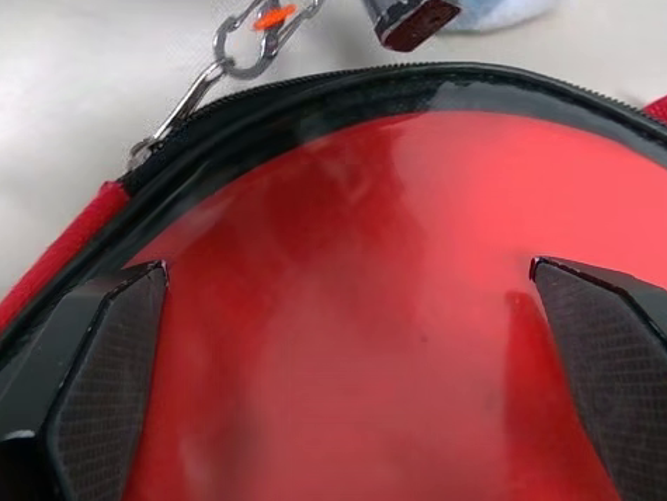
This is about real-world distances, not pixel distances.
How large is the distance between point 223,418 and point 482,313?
52 millimetres

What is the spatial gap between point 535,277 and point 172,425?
7.3 cm

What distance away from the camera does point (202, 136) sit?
11.2 cm

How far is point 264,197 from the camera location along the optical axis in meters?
0.11

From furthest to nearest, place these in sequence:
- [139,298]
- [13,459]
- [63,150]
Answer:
[63,150]
[139,298]
[13,459]

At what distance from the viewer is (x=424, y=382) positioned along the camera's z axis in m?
0.10

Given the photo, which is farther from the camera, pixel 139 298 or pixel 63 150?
pixel 63 150

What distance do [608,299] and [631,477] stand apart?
0.080 feet

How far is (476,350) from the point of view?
4.12 inches

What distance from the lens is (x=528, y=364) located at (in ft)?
0.34

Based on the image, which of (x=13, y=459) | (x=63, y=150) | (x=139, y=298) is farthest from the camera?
(x=63, y=150)

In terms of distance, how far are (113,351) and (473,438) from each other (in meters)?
0.06

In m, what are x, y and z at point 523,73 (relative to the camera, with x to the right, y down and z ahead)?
(0.047, -0.044, 0.138)

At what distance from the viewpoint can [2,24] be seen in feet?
0.48

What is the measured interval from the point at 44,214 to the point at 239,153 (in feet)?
0.16

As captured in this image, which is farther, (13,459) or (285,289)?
(285,289)

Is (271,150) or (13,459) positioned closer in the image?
(13,459)

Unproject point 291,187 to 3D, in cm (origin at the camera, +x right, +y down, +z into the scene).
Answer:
(-0.9, -1.3, 11.5)

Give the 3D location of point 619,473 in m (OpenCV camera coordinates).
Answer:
(0.040, 0.031, 0.081)

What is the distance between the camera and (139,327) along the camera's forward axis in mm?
88

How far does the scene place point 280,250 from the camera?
10.8 cm

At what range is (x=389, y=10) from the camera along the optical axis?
4.69 inches

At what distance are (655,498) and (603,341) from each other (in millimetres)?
22
